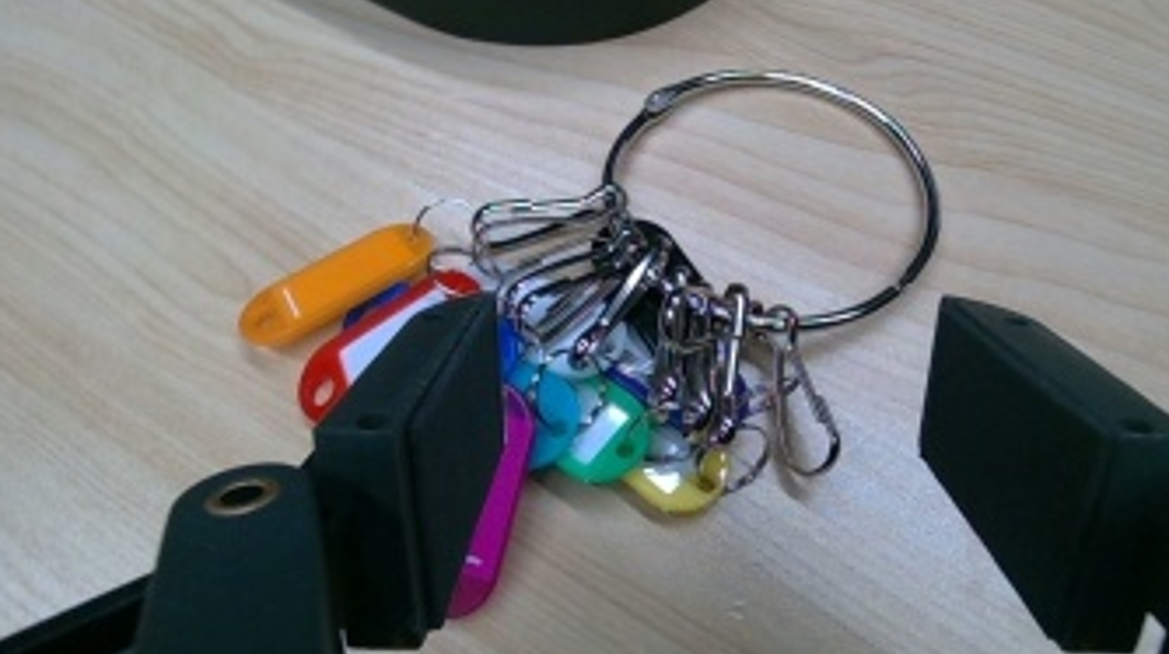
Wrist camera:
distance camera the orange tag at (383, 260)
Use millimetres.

That's 178 millimetres.

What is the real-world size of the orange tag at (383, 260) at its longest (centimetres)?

Around 4.7 centimetres, longest side.

